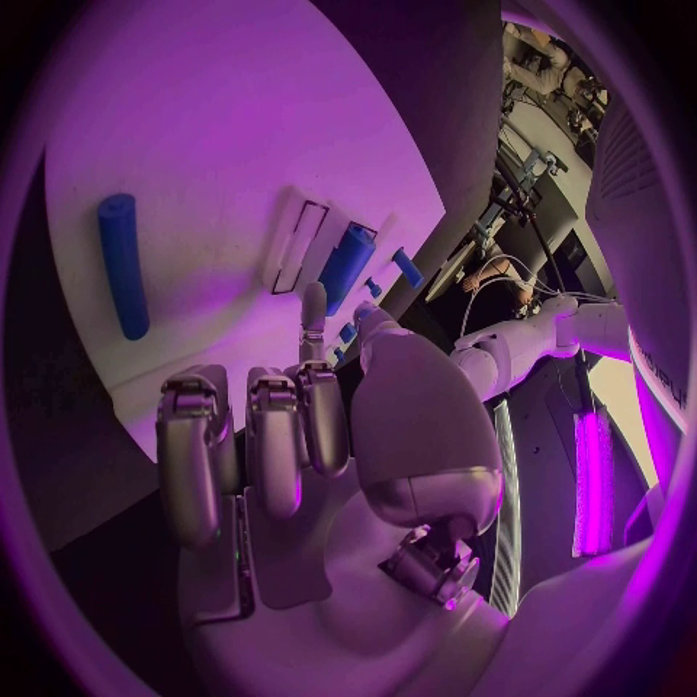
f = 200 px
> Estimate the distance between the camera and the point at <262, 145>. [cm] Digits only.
6.4
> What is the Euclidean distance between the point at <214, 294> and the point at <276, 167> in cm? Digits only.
6.8
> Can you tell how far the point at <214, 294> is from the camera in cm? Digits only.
10.2
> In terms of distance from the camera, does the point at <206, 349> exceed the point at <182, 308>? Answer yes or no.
yes
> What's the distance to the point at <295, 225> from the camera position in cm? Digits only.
10.1
